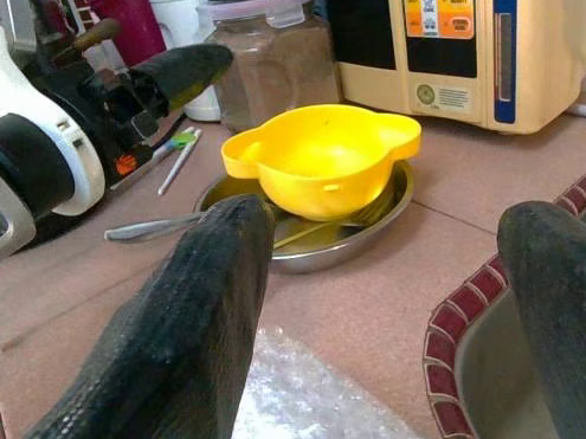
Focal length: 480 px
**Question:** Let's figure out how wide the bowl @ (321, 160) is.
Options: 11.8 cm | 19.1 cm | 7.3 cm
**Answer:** 11.8 cm

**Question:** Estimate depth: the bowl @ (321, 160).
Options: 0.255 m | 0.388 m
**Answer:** 0.388 m

